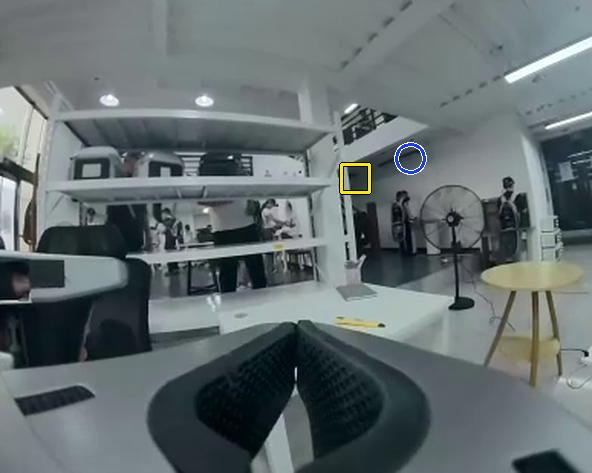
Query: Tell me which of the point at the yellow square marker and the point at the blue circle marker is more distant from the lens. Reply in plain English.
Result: When the point at the yellow square marker and the point at the blue circle marker are compared by camera distance, the farther is the point at the yellow square marker.
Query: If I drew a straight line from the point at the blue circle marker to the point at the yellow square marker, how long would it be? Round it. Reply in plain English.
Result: A string stretched from the point at the blue circle marker to the point at the yellow square marker would measure 182cm.
